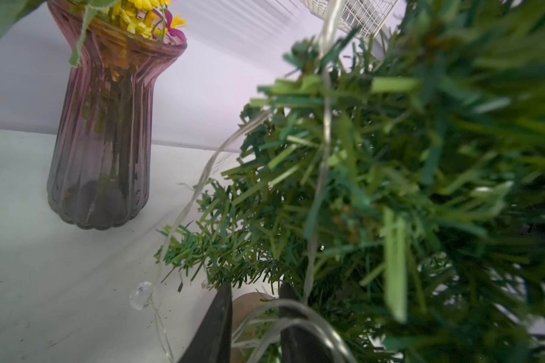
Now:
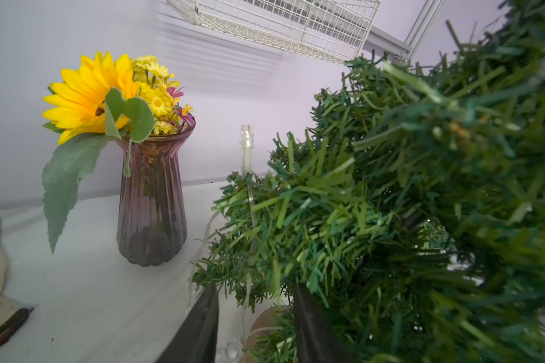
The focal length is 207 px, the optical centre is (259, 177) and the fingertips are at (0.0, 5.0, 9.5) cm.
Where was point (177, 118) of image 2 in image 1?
[162, 31]
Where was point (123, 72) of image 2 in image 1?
out of view
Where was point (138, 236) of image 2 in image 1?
[79, 189]
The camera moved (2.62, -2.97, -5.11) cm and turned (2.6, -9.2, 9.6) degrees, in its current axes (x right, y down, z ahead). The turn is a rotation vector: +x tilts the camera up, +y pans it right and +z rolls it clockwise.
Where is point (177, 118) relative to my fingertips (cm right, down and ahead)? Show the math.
Match in image 1: (162, 31)
Lens distortion: small
Without the rotation = (162, 31) rotated by (-2.6, 9.2, -9.6) degrees = (182, 67)
Disparity in y = 67 - 118 = -51 px
Pixels from centre = 67 - 177 = -110 px
Depth = (focal length * move down - pixels from centre * move ahead) / disparity = (207 * (-2.97) - (-110) * (-5.11)) / (-51) = (-614.79 - 562.1) / (-51) = -1176.89 / (-51) = 23.1 cm
Right of the camera: about -9.2 cm
Down from the camera: about -6.2 cm
Offset = (right, down, depth) - fingertips = (-9.2, -6.2, 23.1) - (0.0, 5.0, 9.5) = (-9.2, -11.2, 13.6) cm
Would closing now pinch that exact spot? no
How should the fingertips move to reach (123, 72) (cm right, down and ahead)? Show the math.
Match in image 1: out of view, so can't triangulate
Depth: about 17.1 cm
Right of the camera: about -11.3 cm
Down from the camera: about -8.1 cm
Offset = (right, down, depth) - fingertips = (-11.3, -8.1, 17.1) - (0.0, 5.0, 9.5) = (-11.3, -13.1, 7.6) cm
Would closing now pinch that exact spot? no
